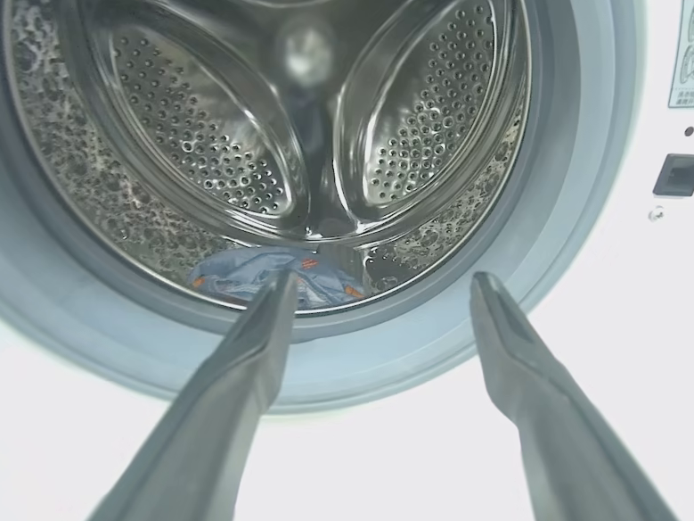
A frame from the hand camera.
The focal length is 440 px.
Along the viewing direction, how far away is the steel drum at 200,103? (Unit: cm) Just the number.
52.3
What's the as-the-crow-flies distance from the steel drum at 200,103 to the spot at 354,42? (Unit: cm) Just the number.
19.3
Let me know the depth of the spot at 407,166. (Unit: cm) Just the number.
56.0
